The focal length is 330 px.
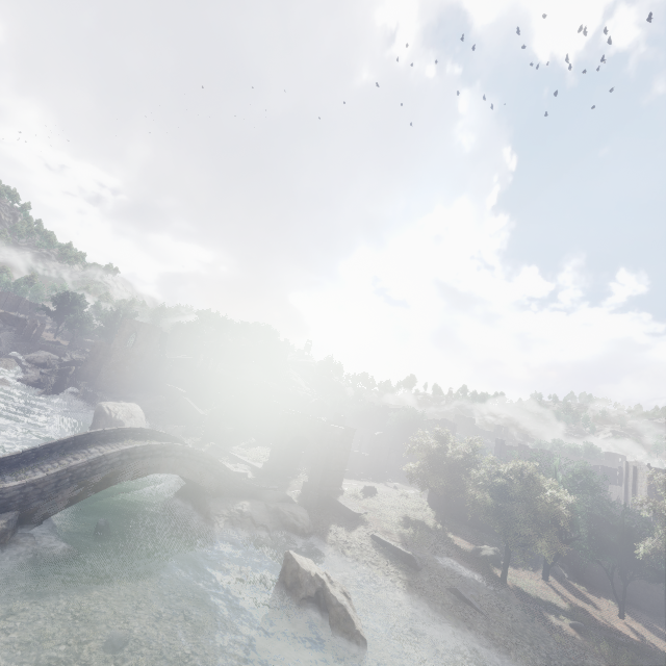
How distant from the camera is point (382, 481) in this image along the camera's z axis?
154 feet

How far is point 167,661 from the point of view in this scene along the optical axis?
11.5m

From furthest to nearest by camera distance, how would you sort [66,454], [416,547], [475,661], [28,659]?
[416,547]
[66,454]
[475,661]
[28,659]

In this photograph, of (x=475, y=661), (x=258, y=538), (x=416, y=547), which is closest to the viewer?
(x=475, y=661)

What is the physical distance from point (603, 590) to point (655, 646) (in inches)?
392

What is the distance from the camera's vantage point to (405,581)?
20.5 m

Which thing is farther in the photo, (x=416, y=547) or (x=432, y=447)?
(x=432, y=447)

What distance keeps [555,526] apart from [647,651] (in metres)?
7.12

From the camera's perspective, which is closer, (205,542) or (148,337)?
(205,542)

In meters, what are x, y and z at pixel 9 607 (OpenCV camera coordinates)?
(-10.95, 9.30, 11.29)

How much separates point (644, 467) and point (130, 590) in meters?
51.9

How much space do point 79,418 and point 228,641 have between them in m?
35.8

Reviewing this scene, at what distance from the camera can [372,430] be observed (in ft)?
234

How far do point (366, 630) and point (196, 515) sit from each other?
455 inches

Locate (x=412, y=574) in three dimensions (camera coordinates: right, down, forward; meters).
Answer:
(5.07, 15.42, 21.22)

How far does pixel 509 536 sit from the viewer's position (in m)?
21.2

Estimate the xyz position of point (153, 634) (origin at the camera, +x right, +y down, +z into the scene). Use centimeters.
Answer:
(-665, 1116, 1234)

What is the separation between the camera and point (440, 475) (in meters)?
32.8

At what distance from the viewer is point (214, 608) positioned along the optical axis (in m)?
14.9

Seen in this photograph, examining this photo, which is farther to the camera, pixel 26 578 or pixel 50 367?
pixel 50 367

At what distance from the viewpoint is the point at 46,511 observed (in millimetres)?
14781

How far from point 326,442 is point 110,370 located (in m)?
39.8

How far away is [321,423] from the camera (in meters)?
30.9
